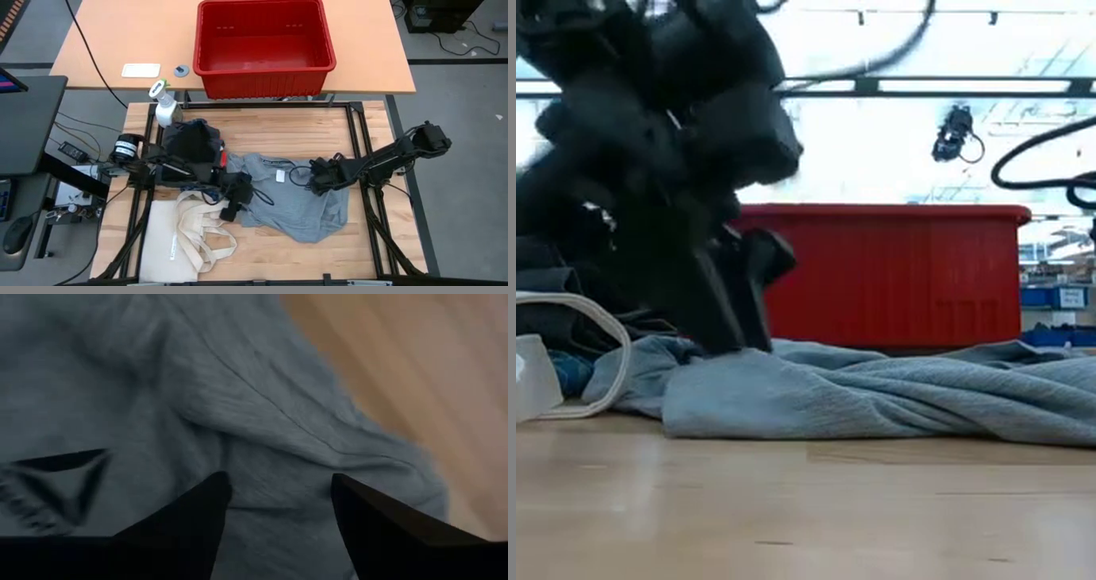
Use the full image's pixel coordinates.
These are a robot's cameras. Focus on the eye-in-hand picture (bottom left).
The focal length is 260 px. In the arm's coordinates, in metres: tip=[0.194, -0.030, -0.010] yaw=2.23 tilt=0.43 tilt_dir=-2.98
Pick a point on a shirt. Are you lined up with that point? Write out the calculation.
Shirt: at (262, 429)
Where the gripper would land: (277, 480)
Gap right in the picture ≈ -0.006 m
Gap up in the picture ≈ 0.023 m
Picture right, in the arm's axes = (cos(yaw), sin(yaw)) = (cos(2.23), sin(2.23)) = (-0.612, 0.790)
Picture up, in the arm's axes = (-sin(yaw), cos(yaw)) = (-0.790, -0.612)
Move = gap right × picture right + gap up × picture up = -0.006 × (-0.612, 0.790) + 0.023 × (-0.790, -0.612) = (-0.014, -0.019) m
Goal = tip + move = (0.194, -0.030) + (-0.014, -0.019) = (0.180, -0.049) m
Distance to move = √((-0.014)² + (-0.019)²) = 0.024 m
Lined up (within 0.02 m)? 0.024 ≥ 0.02, so no
